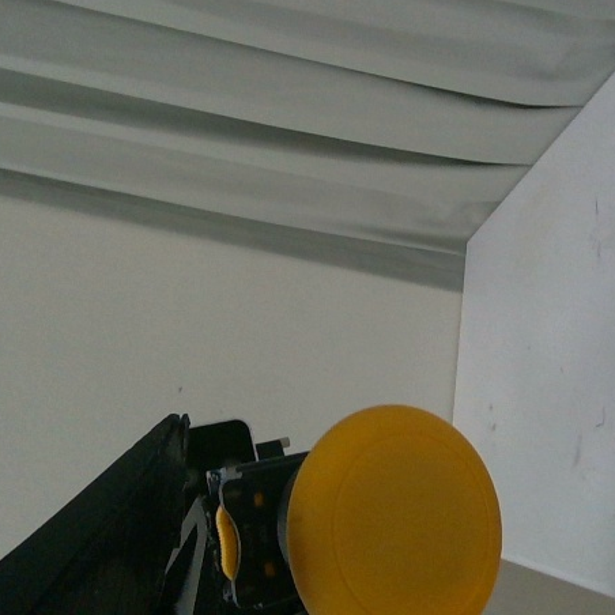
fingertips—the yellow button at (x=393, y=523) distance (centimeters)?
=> 2.5 centimeters
